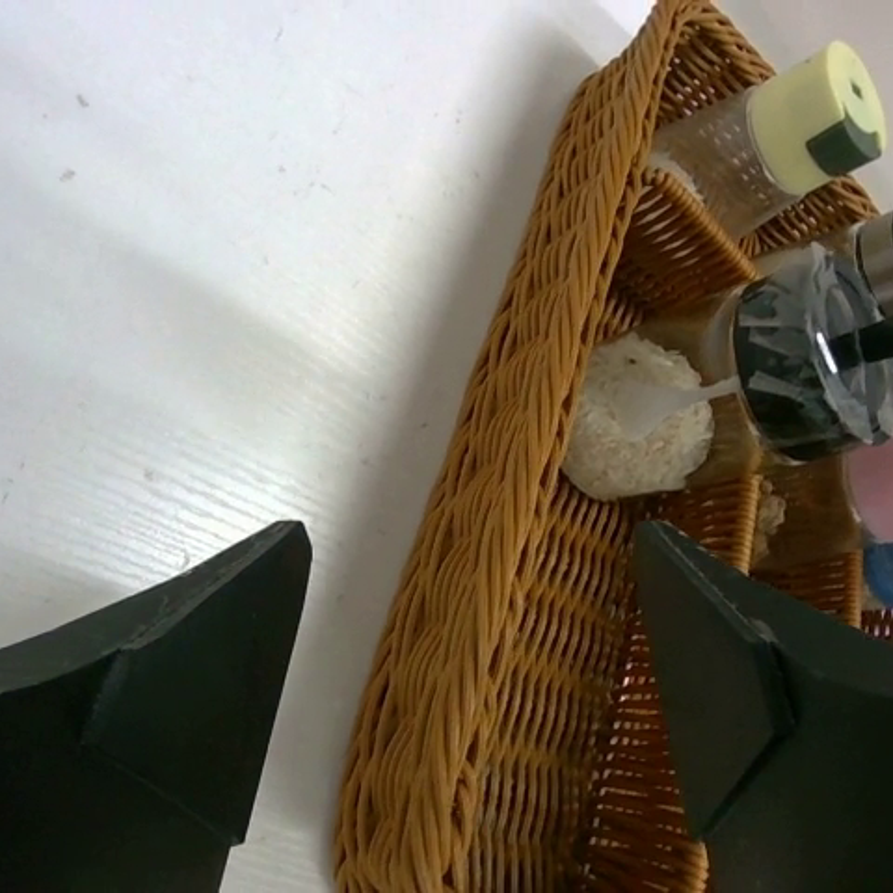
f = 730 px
From the viewpoint of this photo, the yellow-green lid seen at column 817, row 121 is 27cm away.
To fit around the yellow-green lid seen at column 817, row 121, the fingers should spread 5cm.
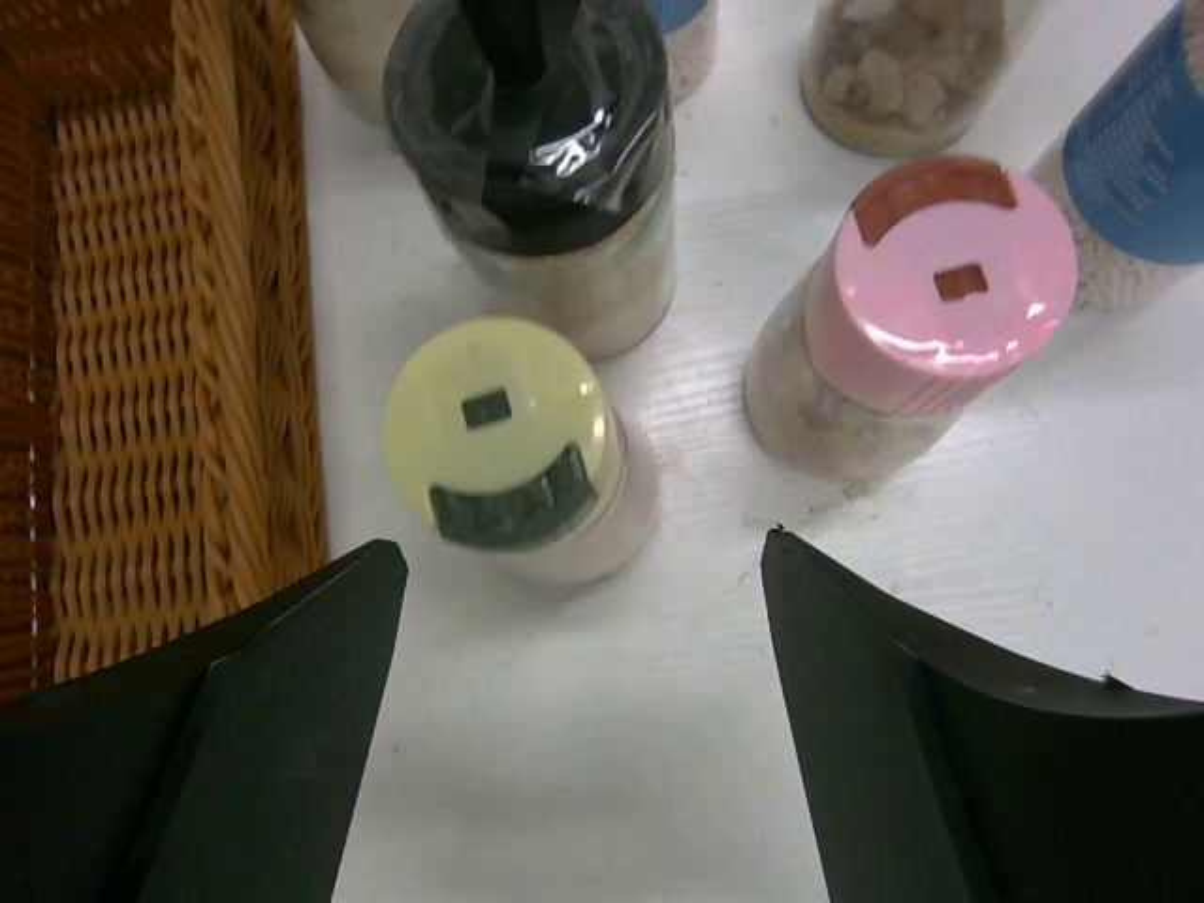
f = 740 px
From the viewpoint of this photo, the yellow-green lid seen at column 499, row 424 is 15cm away.
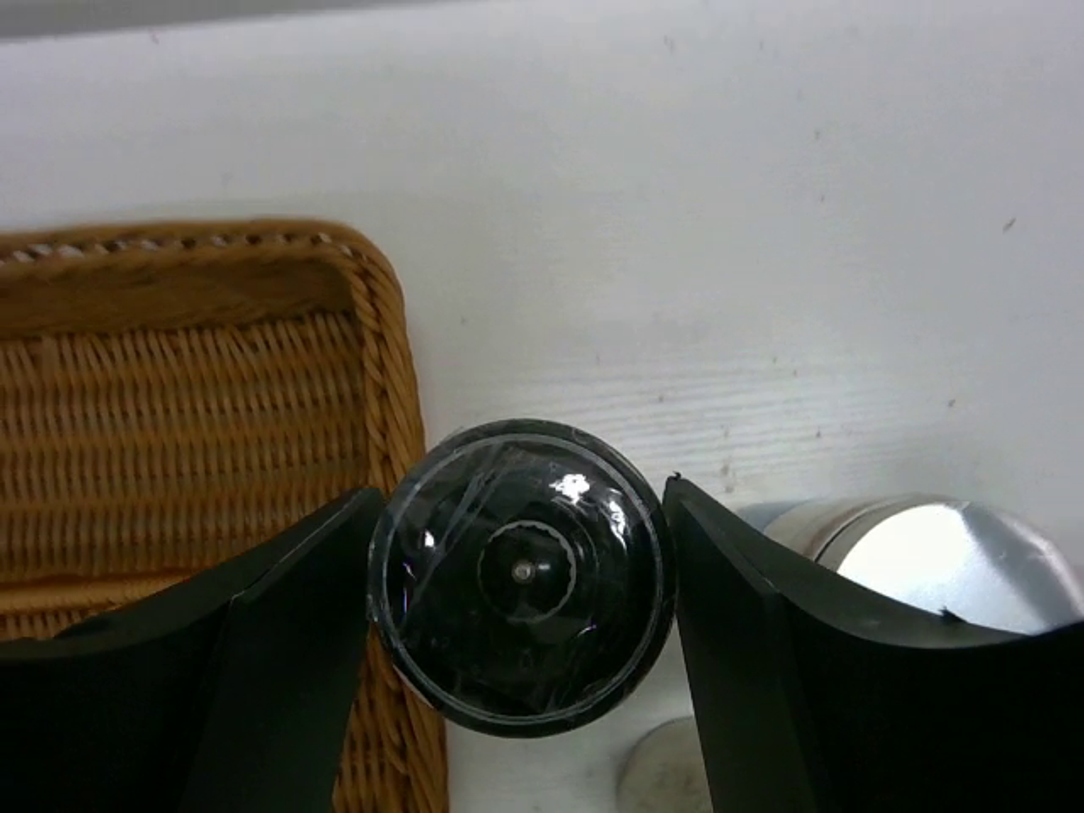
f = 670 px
From the viewpoint of this photo, the black-lidded jar seen at column 525, row 580 is 13cm away.
